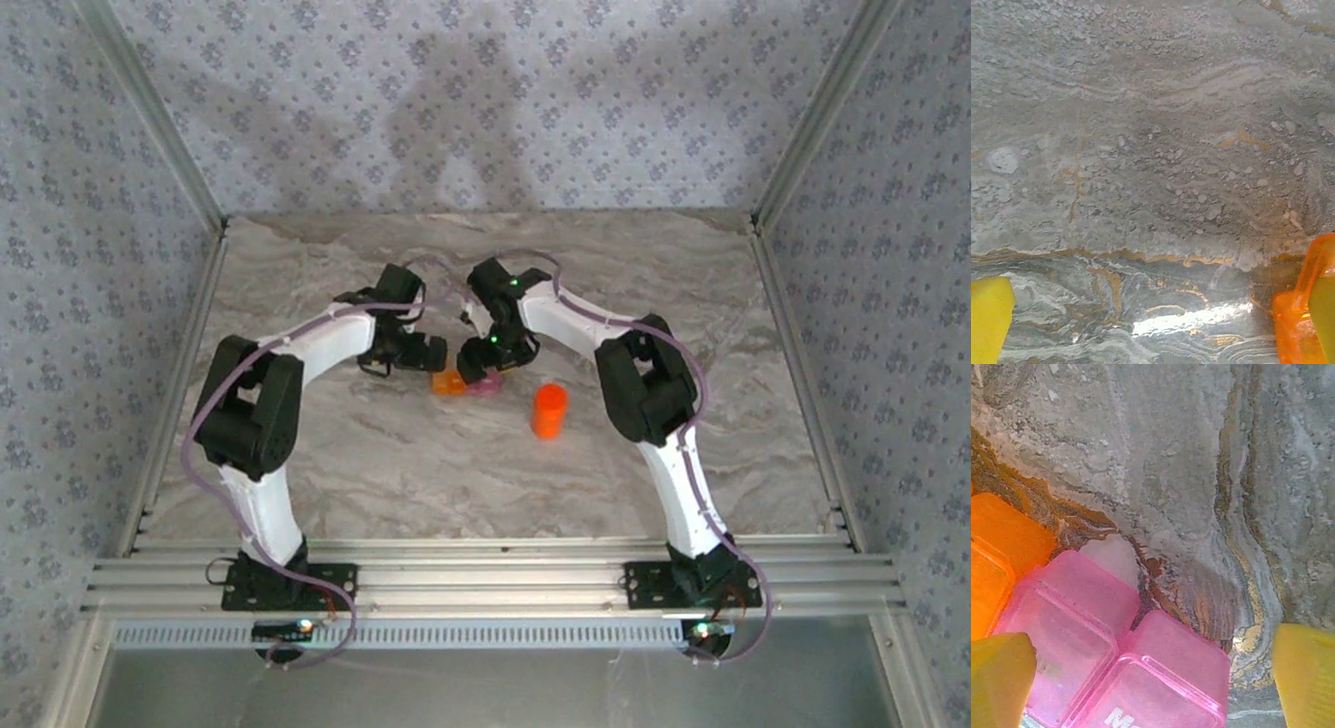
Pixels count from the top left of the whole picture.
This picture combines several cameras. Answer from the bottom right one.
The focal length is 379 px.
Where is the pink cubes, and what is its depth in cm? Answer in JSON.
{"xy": [1078, 622], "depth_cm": 8.6}
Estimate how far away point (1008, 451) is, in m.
0.103
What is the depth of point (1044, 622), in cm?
8.7
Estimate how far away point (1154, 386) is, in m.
0.087
